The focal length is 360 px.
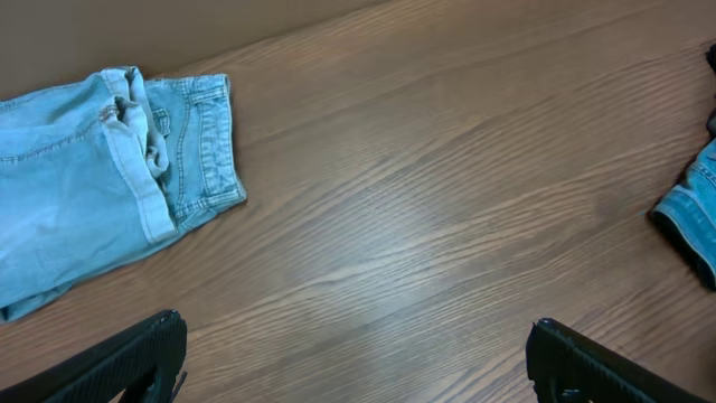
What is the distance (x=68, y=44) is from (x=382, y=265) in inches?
18.95

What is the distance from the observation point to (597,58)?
0.556 metres

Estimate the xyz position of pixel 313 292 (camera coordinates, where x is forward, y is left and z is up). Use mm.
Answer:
(447, 56, -110)

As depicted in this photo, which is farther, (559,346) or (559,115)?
(559,115)

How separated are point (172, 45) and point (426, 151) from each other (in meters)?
0.389

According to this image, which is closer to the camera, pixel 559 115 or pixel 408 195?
pixel 408 195

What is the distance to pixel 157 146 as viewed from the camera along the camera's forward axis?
45.0 cm

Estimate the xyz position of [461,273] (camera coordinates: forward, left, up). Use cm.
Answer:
(45.5, -12.8, -8.8)

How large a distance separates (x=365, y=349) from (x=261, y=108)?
1.174 feet

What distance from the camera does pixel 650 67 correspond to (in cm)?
55.1

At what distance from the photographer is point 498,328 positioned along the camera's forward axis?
435 millimetres

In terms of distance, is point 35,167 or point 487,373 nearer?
point 487,373

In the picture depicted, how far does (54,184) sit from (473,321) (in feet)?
1.810

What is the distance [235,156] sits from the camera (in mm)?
502

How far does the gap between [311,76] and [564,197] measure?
1.298 feet

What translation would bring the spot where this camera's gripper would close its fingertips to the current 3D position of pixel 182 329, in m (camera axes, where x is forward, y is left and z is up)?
(0.000, 0.046, 0.000)

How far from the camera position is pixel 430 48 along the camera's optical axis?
559 mm

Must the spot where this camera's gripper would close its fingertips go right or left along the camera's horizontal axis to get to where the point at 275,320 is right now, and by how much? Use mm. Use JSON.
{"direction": "left", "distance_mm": 99}

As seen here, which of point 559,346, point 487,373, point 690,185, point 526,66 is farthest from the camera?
point 526,66

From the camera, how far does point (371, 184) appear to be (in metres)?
0.490

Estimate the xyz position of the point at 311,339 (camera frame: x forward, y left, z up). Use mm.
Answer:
(430, 56, -162)

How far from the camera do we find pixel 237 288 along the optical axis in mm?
448

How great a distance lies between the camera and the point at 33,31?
0.422 m

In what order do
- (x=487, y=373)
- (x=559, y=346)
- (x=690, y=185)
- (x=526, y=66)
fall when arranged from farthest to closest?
(x=526, y=66)
(x=690, y=185)
(x=487, y=373)
(x=559, y=346)

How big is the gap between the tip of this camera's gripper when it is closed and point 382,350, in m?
0.361

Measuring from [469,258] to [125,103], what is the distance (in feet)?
1.514

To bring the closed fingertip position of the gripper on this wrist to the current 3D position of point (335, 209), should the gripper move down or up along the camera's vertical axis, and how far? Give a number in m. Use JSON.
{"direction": "up", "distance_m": 0.025}
